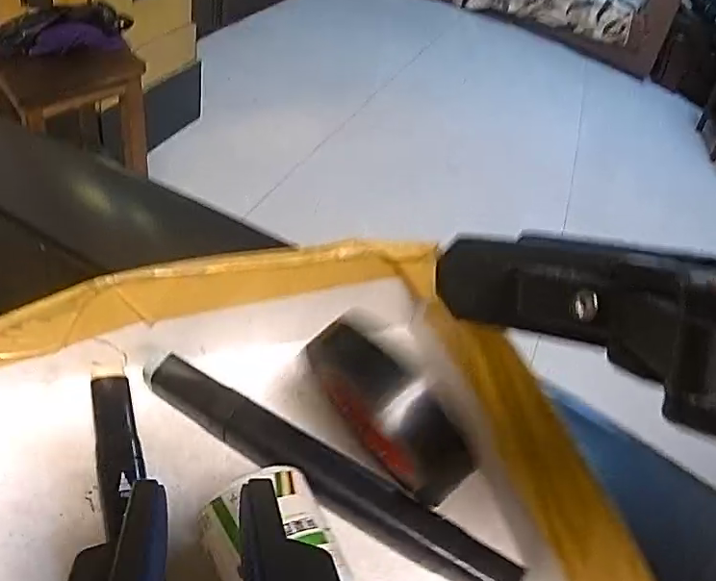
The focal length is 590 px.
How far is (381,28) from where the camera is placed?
9.195 ft

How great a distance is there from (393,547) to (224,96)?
199.9 centimetres

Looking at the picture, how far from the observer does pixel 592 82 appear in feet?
9.853

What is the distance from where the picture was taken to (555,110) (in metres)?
2.544

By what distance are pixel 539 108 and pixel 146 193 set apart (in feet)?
8.284

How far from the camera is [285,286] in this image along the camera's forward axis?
200mm

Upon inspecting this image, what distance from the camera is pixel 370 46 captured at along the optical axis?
257.2cm

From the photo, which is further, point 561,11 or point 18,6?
point 561,11

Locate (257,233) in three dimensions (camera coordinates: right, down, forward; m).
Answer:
(-0.047, -0.027, 0.276)

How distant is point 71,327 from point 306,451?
8.6cm

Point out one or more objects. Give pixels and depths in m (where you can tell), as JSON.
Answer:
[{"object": "black marker", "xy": [123, 433], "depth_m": 0.169}, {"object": "tape roll", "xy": [394, 415], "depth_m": 0.172}, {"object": "green label", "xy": [311, 525]}]

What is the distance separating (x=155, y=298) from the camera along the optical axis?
183mm

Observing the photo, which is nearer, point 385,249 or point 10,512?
point 10,512

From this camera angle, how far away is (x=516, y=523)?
18.3 centimetres

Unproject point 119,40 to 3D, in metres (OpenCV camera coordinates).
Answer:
(-0.453, -0.523, 1.067)

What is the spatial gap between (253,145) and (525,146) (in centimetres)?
105.9

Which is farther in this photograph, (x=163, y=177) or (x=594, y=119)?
(x=594, y=119)

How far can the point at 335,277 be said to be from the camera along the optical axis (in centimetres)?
20.6
